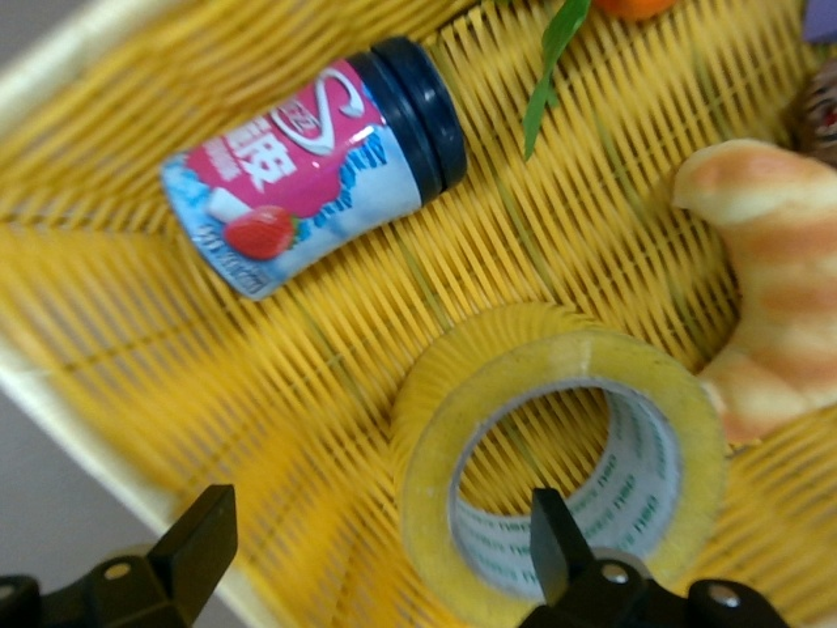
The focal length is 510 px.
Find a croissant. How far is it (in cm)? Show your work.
Location: (765, 275)
Edges: (754, 140), (754, 441)
Span in the image = 441 − 140 = 301 px
Physical span ≈ 11.5 cm
Distance from the camera = focal length × physical span ÷ span in the image = 510 × 11.5 ÷ 301 = 19.5 cm
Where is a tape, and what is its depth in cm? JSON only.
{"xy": [563, 476], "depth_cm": 22.0}
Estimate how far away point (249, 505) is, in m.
0.165
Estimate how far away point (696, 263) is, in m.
0.205
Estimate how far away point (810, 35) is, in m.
0.186
